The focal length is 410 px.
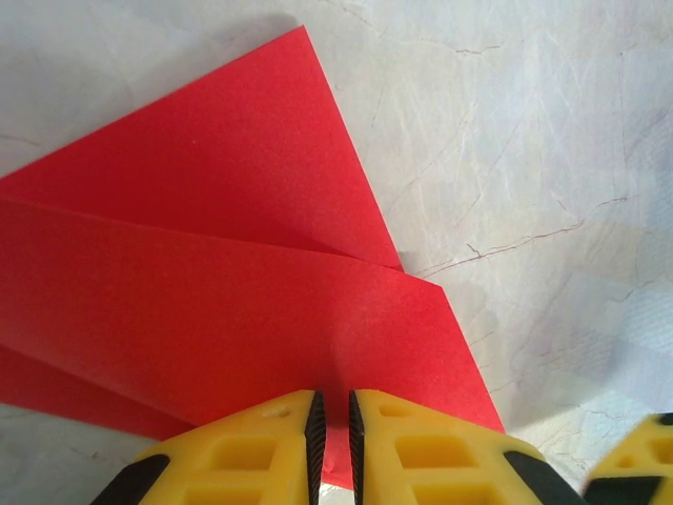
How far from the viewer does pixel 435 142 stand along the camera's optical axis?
0.098m

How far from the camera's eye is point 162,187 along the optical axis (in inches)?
2.46

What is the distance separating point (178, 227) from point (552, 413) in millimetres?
176

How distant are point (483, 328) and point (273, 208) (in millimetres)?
85

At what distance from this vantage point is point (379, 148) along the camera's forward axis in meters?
0.088

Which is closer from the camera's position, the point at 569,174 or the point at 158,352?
the point at 158,352

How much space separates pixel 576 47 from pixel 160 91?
12.4cm

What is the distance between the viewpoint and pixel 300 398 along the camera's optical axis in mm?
82

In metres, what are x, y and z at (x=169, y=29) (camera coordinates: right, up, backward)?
(-0.024, 0.033, -0.061)

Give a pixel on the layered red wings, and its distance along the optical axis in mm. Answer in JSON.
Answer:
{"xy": [242, 305], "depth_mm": 74}

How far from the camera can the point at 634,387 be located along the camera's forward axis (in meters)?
0.233

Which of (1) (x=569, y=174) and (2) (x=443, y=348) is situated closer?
(2) (x=443, y=348)

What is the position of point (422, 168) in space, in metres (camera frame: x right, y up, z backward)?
(0.022, 0.020, -0.097)

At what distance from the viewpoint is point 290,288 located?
0.079 metres

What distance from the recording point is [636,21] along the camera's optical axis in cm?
14.1

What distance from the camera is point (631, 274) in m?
0.192

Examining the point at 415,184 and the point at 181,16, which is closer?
the point at 181,16
